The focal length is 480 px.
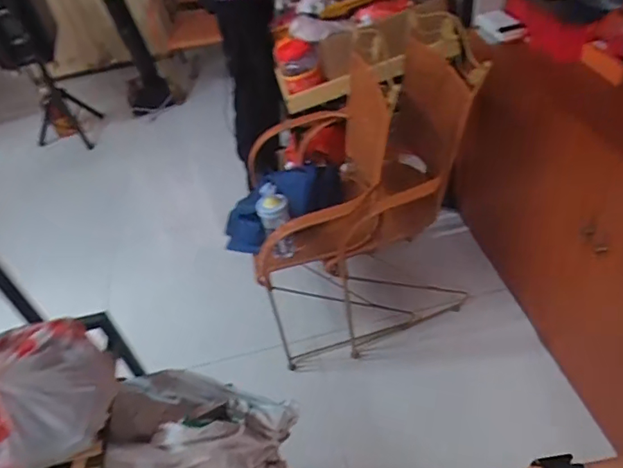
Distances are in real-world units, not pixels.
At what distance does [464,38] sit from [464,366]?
0.994m

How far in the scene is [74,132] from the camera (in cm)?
260.6

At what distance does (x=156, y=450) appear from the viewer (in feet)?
2.396

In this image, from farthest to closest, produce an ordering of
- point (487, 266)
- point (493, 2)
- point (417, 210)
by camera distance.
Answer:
point (487, 266)
point (493, 2)
point (417, 210)

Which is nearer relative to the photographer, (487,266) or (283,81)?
(283,81)

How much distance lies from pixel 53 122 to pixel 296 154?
60.39 inches

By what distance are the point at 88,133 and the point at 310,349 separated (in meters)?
1.727

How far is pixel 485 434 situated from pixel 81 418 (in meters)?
1.258

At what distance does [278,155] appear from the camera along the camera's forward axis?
190.0 centimetres

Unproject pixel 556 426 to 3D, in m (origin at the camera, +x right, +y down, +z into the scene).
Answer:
(0.762, 0.598, 1.497)

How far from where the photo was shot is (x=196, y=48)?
259.0 cm

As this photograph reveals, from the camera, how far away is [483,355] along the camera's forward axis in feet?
5.083

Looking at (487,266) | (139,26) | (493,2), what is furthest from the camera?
(139,26)

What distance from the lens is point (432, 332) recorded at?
1.575 meters

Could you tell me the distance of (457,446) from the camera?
1524 millimetres

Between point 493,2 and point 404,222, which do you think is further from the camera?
point 493,2

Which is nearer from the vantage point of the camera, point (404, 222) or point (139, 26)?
point (404, 222)

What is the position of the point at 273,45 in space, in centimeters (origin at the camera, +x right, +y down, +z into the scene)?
(-12.6, -63.1, 161.1)

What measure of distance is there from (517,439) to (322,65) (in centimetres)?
133.9

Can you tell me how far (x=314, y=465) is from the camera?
1.523 meters

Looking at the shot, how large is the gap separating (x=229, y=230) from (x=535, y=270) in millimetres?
975

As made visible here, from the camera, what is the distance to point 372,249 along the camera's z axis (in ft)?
4.679

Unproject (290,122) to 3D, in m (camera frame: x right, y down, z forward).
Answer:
(-0.071, -0.377, 1.628)
